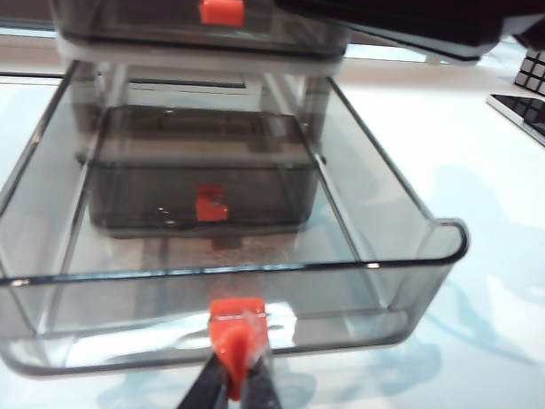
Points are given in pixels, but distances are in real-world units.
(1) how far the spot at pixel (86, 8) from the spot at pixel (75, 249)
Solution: 12.0 centimeters
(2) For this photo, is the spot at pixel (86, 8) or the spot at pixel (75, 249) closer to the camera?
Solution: the spot at pixel (86, 8)
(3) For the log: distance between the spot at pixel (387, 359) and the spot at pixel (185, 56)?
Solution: 16.1 centimeters
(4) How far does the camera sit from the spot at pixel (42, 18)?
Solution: 47.9 centimeters
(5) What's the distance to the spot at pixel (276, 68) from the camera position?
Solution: 18.0 centimeters
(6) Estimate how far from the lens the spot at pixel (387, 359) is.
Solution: 18.3 centimeters
